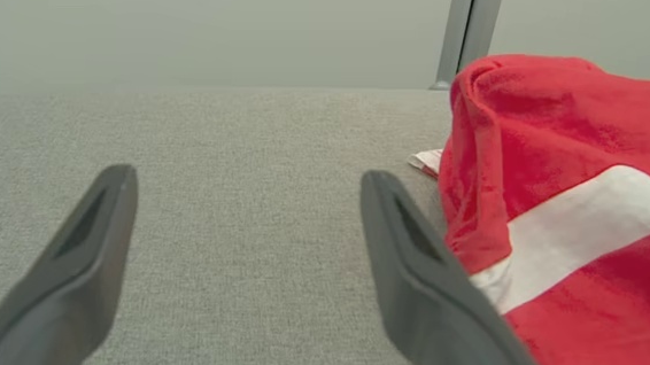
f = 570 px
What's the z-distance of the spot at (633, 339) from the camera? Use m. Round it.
Approximately 0.26 m
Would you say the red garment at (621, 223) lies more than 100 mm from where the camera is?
Yes
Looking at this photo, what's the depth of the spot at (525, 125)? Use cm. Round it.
Approximately 29 cm
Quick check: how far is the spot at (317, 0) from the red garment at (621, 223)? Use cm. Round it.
Approximately 67 cm
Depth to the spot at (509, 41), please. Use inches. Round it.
Approximately 37 in
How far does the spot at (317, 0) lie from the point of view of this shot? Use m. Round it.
Approximately 0.86 m
